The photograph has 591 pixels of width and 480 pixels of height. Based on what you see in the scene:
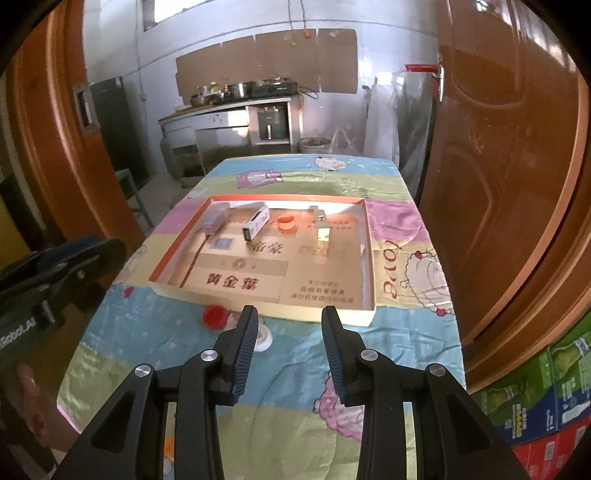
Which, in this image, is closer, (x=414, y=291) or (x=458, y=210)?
(x=414, y=291)

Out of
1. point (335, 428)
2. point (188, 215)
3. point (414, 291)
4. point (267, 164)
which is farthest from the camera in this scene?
point (267, 164)

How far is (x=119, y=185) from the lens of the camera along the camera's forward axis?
320 mm

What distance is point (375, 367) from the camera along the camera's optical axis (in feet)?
0.229

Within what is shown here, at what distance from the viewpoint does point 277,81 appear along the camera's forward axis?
4.373 ft

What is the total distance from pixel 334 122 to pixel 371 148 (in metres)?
0.708

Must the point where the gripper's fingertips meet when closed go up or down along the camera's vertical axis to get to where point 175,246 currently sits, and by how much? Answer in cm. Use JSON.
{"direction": "up", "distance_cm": 4.7}

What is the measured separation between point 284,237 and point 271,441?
282 millimetres

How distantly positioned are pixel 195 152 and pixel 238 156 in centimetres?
40.5

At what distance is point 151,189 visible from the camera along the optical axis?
7.130 feet

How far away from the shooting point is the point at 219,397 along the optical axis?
0.211 feet

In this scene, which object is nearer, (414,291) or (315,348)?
(315,348)

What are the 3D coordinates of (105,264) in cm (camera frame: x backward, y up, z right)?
(-10.4, -0.7, -11.2)

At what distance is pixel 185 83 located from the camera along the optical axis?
1.693 m

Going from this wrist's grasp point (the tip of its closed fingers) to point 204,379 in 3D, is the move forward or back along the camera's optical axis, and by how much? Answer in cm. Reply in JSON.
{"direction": "back", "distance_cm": 6.6}

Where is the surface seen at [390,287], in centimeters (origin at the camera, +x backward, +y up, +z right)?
(-27.8, -4.5, 13.0)

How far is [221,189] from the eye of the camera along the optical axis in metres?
0.520

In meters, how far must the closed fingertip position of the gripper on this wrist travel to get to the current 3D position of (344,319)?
0.128

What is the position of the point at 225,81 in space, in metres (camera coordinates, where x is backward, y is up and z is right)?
(-1.669, 1.658, -0.638)

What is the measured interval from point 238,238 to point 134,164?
2.777 meters

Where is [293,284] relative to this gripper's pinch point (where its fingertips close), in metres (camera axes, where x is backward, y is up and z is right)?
(-0.165, -0.004, 0.001)

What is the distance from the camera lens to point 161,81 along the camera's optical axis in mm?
1663

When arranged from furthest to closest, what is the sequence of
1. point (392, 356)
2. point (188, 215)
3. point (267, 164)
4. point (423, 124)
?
point (423, 124)
point (267, 164)
point (188, 215)
point (392, 356)

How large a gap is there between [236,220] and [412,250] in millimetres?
306

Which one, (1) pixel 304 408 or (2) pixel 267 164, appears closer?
(1) pixel 304 408

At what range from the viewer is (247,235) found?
345mm

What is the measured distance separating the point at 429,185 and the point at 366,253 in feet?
3.043
